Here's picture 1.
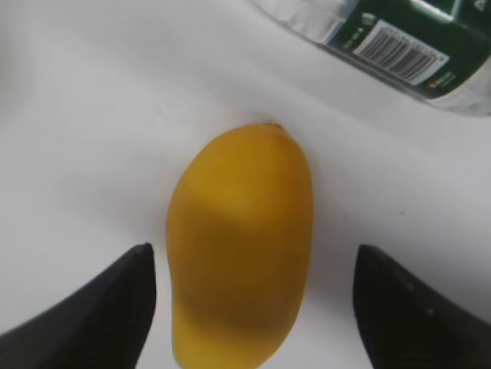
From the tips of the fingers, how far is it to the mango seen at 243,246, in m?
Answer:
0.028
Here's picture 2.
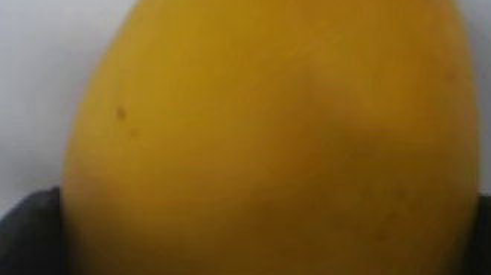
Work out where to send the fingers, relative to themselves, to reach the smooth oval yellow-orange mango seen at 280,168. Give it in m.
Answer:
0.002 to the right, 0.027 up and 0.021 back
